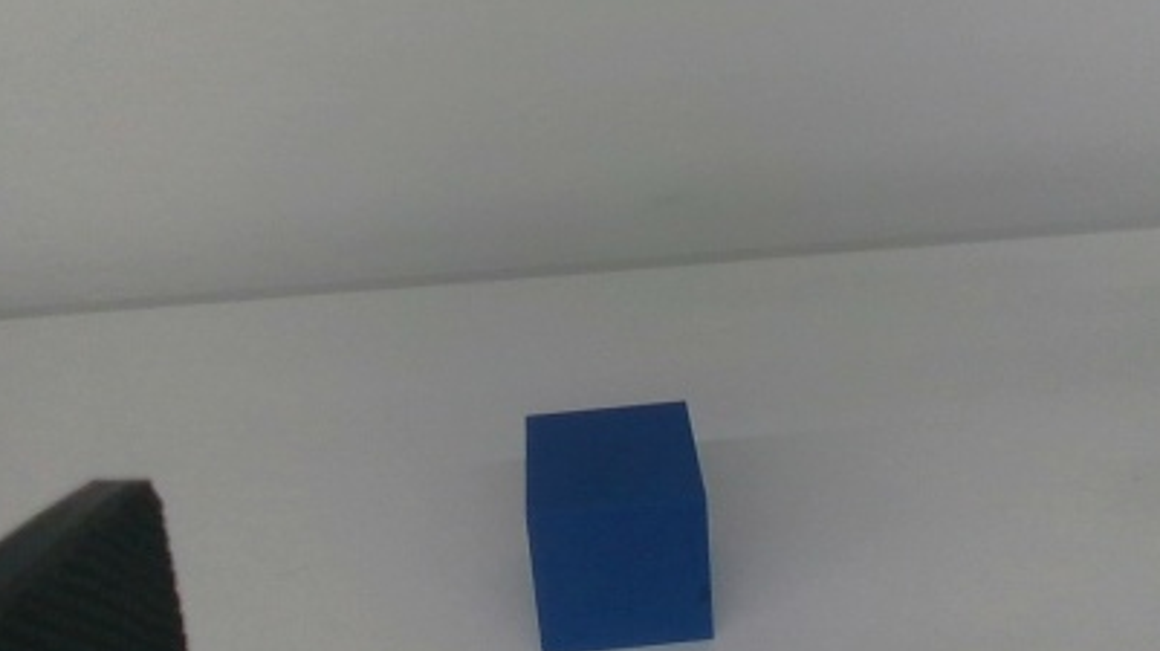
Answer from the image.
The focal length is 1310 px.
1. What's the physical length of the blue cube located at (620, 528), in mm? A rough figure will do.
~68 mm
2. Q: distance between the white table located at (1011, 377) and the blue cube located at (620, 528), in mm? A rough figure will do.
~203 mm
3. Determine whether the blue cube located at (620, 528) is wider than 100 mm. Reply YES or NO.
NO
